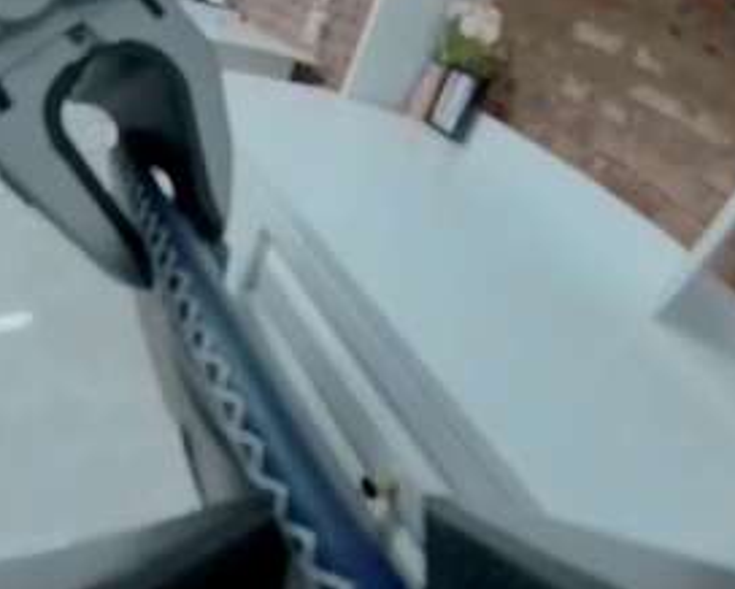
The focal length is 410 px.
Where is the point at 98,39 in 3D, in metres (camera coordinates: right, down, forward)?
(-0.096, -0.093, 0.114)

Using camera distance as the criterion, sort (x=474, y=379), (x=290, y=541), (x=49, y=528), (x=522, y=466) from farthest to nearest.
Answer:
(x=49, y=528)
(x=474, y=379)
(x=522, y=466)
(x=290, y=541)

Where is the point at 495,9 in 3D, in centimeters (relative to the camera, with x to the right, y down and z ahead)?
(27.7, -60.5, 73.8)

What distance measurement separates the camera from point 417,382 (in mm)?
246

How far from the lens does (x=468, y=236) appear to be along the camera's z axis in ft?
1.394

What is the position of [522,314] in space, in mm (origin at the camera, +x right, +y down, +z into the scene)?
(132, 17, 331)

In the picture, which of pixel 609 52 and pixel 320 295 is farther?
pixel 609 52

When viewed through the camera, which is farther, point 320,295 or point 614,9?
point 614,9

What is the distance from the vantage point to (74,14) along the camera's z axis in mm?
104

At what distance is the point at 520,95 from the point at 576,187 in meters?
0.279

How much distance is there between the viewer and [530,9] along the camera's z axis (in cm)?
75.7

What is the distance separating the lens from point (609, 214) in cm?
64.3

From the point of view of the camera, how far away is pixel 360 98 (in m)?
0.831

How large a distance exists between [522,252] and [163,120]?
39.7 cm

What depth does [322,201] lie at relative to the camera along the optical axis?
369mm

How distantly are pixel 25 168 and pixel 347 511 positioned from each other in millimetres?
150

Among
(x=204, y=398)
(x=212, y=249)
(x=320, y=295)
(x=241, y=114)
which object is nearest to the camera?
(x=204, y=398)

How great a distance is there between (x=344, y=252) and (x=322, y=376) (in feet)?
0.346

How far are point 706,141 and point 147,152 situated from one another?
822 millimetres

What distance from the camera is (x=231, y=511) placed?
0.088 m

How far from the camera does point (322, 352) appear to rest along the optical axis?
323 mm

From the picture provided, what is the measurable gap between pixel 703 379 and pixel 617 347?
0.151 meters
